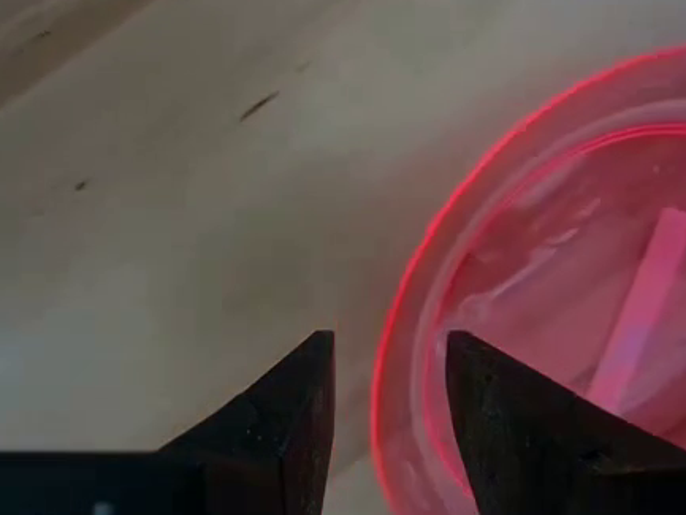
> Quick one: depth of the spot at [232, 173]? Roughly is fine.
10 centimetres.
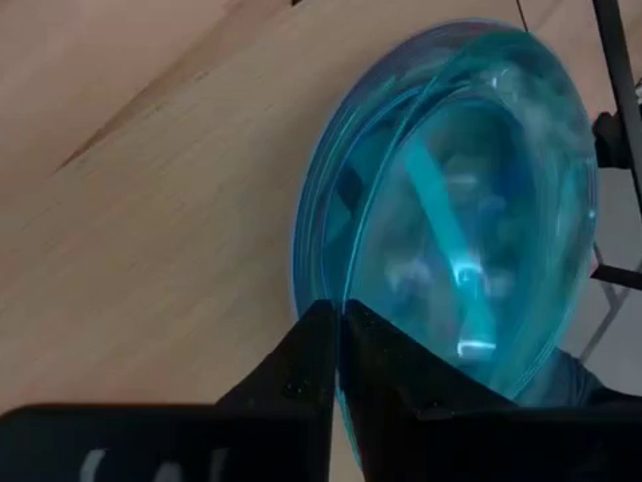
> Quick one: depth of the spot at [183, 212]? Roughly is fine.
13 centimetres.
